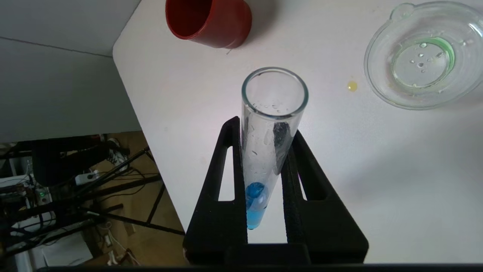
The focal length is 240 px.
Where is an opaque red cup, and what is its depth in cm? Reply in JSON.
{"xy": [208, 20], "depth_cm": 27.0}
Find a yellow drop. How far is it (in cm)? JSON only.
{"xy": [351, 86], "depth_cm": 27.5}
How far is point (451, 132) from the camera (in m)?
0.228
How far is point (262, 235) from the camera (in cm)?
35.6
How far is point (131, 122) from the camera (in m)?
0.944
